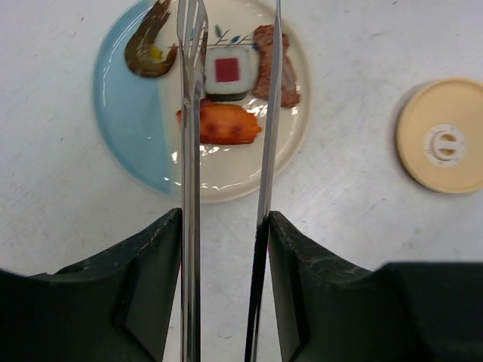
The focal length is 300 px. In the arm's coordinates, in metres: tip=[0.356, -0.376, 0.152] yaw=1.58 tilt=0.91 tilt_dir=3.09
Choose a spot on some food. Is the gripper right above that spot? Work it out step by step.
Food: pixel (264, 33)
Going straight down, the gripper lands at: (219, 204)
Gap right in the picture ~ 0.040 m
Gap up in the picture ~ 0.161 m
Picture right, in the arm's axes = (cos(yaw), sin(yaw)) = (cos(1.58), sin(1.58)) = (-0.009, 1.000)
Picture up, in the arm's axes = (-sin(yaw), cos(yaw)) = (-1.000, -0.009)
Move = gap right * picture right + gap up * picture up = 0.040 * (-0.009, 1.000) + 0.161 * (-1.000, -0.009) = (-0.161, 0.039) m
Target = tip + move = (0.356, -0.376) + (-0.161, 0.039) = (0.195, -0.337) m
Distance to move = sqrt((-0.161)**2 + 0.039**2) = 0.166 m
Lined up (within 0.02 m)? 0.166 >= 0.02, so no
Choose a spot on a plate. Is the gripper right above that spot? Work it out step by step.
Plate: pixel (136, 107)
Going straight down, the gripper lands at: (219, 204)
Gap right in the picture ~ -0.079 m
Gap up in the picture ~ 0.092 m
Picture right, in the arm's axes = (cos(yaw), sin(yaw)) = (cos(1.58), sin(1.58)) = (-0.009, 1.000)
Picture up, in the arm's axes = (-sin(yaw), cos(yaw)) = (-1.000, -0.009)
Move = gap right * picture right + gap up * picture up = -0.079 * (-0.009, 1.000) + 0.092 * (-1.000, -0.009) = (-0.091, -0.080) m
Target = tip + move = (0.356, -0.376) + (-0.091, -0.080) = (0.265, -0.456) m
Distance to move = sqrt((-0.091)**2 + (-0.080)**2) = 0.121 m
Lined up (within 0.02 m)? 0.121 >= 0.02, so no
